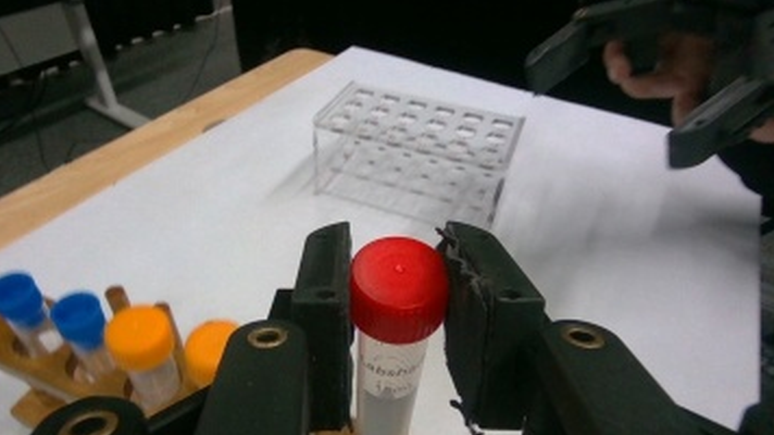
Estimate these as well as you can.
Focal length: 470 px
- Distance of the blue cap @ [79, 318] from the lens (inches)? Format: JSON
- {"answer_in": 6.6}
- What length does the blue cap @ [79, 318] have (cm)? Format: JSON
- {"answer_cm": 2.2}
